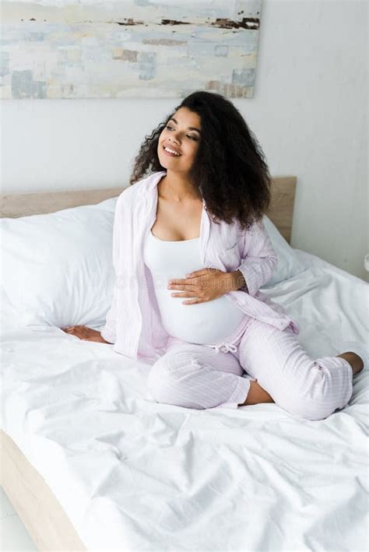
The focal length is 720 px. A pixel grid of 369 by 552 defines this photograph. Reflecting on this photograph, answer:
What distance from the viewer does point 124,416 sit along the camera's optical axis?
1.67 metres

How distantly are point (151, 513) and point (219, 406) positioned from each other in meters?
0.52

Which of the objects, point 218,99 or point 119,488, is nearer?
point 119,488

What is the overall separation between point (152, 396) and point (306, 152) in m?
1.66

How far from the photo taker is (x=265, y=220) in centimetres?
277

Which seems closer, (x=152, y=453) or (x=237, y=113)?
(x=152, y=453)

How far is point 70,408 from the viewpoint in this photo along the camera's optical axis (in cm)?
169

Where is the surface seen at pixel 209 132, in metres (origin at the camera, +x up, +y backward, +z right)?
(0.38, -1.88, 0.07)

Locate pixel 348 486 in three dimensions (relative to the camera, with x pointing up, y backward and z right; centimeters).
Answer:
(-42, -142, 32)

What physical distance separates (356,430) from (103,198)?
133cm

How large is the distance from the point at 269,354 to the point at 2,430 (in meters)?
0.71

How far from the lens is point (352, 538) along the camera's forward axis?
1.30 meters

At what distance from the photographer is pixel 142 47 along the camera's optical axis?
2.53 m

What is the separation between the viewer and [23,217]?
7.73 feet

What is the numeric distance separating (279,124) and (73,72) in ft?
3.12

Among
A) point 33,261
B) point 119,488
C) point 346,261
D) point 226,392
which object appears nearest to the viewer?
point 119,488

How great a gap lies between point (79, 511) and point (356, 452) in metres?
0.62

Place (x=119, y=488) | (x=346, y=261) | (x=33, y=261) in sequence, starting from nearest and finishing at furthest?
(x=119, y=488) < (x=33, y=261) < (x=346, y=261)

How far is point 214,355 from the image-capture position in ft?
6.31

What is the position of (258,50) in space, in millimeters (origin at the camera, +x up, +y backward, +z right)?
(883, -2818, 289)

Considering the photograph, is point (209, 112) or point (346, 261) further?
point (346, 261)

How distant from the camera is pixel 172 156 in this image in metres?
1.88

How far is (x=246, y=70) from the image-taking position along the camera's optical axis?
2799mm
